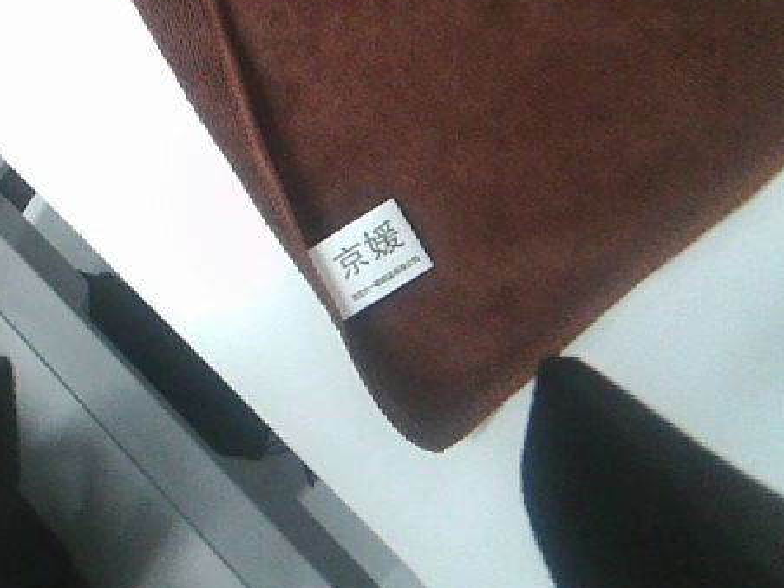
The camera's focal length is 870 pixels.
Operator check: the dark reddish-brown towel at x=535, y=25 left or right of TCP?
right
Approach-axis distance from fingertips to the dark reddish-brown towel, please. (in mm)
135 millimetres
